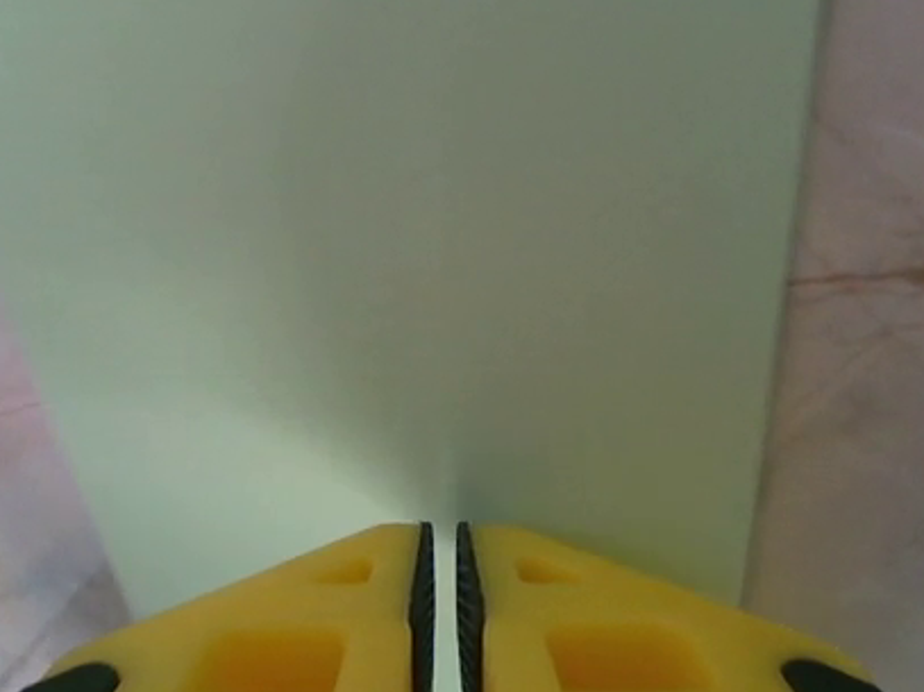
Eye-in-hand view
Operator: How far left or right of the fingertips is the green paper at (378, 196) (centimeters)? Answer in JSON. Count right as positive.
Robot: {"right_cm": -0.6}
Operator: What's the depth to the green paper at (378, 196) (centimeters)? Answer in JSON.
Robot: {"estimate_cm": 7.7}
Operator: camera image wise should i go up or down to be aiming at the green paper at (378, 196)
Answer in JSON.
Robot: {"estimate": "up"}
